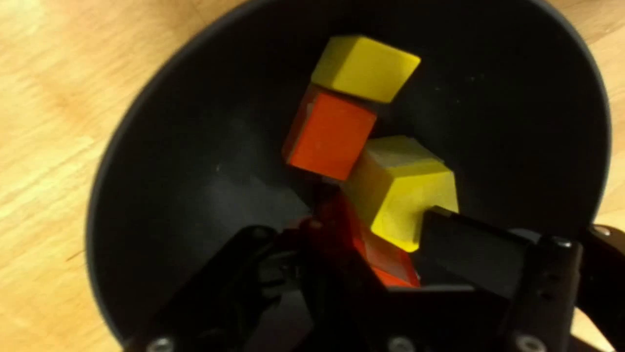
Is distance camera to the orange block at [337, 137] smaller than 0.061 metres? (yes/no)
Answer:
No.
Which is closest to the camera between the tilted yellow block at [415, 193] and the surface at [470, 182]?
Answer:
It's the tilted yellow block at [415, 193].
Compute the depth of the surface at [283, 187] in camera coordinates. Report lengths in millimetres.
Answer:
I'd estimate 170 millimetres.
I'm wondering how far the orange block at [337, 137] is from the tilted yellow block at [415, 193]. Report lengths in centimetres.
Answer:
3.8 centimetres
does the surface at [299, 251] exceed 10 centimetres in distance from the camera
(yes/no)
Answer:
Yes.
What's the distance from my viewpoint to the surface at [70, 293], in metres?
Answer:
Around 0.176 metres.
